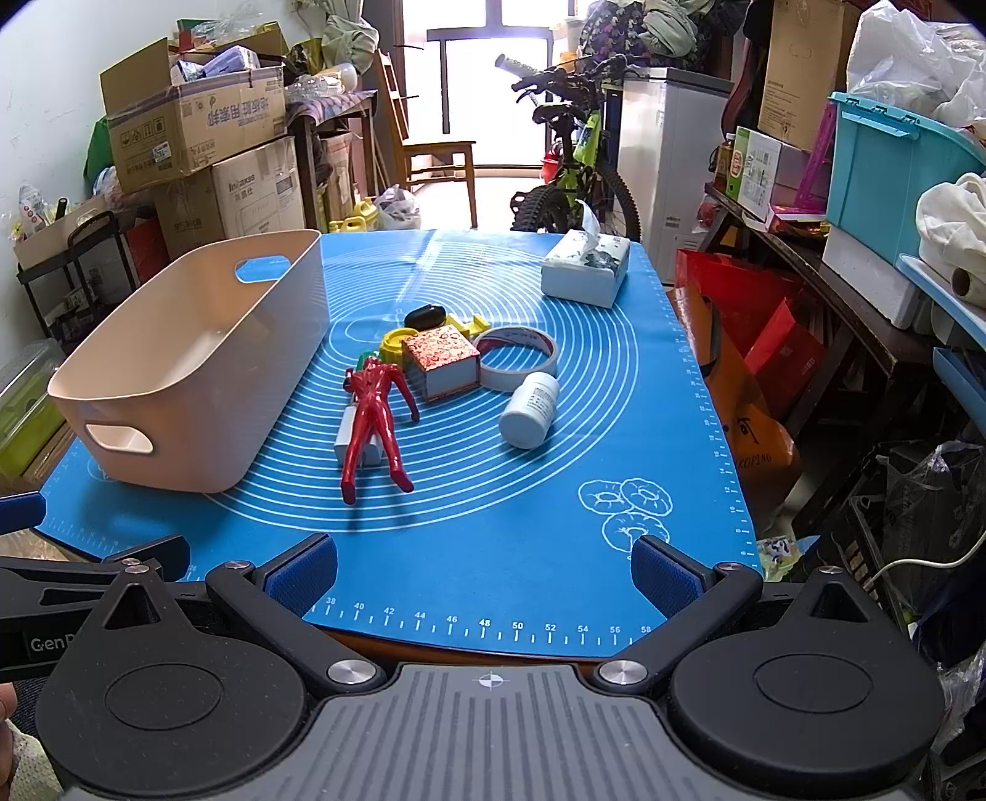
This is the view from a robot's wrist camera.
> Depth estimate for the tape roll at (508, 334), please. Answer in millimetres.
455mm.
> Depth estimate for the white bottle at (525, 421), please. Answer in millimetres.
335mm.
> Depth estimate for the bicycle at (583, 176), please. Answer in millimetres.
1025mm.
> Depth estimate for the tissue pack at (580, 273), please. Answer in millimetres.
501mm.
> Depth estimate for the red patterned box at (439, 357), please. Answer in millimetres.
383mm.
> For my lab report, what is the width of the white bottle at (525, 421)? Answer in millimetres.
35mm.
